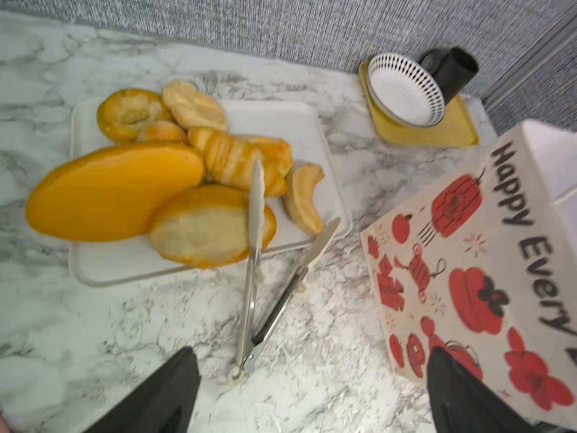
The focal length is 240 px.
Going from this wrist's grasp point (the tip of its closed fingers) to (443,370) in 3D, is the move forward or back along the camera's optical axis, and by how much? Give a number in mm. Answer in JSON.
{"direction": "back", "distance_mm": 20}

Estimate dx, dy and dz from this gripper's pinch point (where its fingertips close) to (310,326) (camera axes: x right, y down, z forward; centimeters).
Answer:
(2.5, 9.5, 24.5)

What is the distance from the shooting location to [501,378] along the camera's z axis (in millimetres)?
186

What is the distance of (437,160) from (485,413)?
56.9 centimetres

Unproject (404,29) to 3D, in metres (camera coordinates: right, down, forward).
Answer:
(0.261, -0.393, 0.528)

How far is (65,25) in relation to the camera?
42.9 centimetres

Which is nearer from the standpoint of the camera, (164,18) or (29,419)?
(29,419)

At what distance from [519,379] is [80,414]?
1.344 ft

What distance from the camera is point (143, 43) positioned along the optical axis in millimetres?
451

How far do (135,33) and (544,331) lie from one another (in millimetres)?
661

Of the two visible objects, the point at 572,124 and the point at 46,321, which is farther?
the point at 572,124

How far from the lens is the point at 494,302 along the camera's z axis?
0.617 ft

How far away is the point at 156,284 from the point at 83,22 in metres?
0.45

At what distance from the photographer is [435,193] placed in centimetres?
24.8

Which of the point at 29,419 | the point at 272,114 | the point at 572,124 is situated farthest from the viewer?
the point at 572,124

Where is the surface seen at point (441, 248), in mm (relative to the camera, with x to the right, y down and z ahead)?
(159, 31, 238)

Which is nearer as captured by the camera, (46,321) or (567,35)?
(46,321)

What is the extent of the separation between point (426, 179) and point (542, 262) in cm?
36.9

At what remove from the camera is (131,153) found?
28.0cm

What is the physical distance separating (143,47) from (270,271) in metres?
0.43

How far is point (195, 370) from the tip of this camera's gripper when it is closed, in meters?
0.04

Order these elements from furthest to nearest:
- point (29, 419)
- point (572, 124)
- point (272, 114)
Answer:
point (572, 124) > point (272, 114) > point (29, 419)

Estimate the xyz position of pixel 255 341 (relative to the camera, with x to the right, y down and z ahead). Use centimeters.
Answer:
(-3.9, 14.3, 29.6)

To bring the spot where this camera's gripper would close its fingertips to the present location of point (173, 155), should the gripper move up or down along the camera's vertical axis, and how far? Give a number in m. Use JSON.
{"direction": "up", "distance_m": 0.118}

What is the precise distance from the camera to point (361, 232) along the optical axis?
403 millimetres

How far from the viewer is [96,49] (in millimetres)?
425

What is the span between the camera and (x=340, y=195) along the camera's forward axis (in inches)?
16.69
